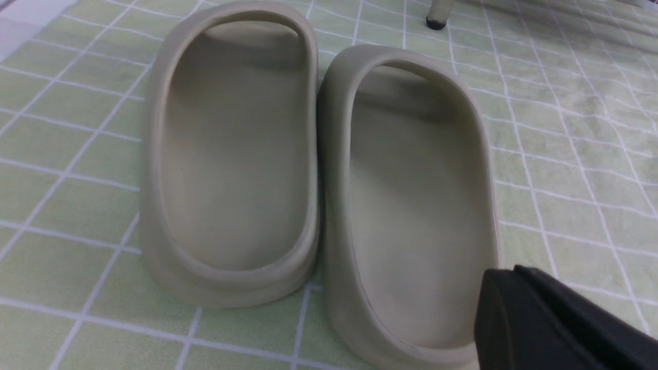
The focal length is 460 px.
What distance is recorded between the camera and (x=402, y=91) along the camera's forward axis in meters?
0.313

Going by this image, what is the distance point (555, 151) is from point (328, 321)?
0.249m

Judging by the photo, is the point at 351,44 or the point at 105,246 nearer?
the point at 105,246

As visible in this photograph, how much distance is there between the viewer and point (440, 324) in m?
0.219

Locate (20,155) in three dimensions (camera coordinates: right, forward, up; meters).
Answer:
(-0.172, 0.258, 0.020)

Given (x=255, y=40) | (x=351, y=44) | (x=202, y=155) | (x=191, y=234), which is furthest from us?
(x=351, y=44)

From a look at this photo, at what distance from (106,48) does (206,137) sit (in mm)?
137

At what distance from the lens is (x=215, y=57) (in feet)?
0.993

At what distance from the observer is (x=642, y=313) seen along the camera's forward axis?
272 millimetres

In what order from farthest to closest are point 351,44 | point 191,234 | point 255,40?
point 351,44, point 255,40, point 191,234

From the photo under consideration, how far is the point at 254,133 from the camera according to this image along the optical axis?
0.282 meters

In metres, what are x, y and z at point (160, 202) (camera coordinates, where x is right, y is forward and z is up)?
(-0.080, 0.216, -0.006)

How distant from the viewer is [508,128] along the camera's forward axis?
382 millimetres

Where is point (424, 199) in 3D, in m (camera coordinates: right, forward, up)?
(0.055, 0.275, -0.005)

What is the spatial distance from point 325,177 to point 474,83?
232 mm

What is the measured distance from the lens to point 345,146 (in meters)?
0.249

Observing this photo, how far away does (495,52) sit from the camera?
478 millimetres

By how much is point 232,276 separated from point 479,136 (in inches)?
6.28

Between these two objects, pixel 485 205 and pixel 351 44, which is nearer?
pixel 485 205

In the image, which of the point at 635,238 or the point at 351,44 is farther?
the point at 351,44

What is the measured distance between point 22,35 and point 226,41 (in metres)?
0.156

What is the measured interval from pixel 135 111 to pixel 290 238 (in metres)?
0.151

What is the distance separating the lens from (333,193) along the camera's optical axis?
0.793 feet
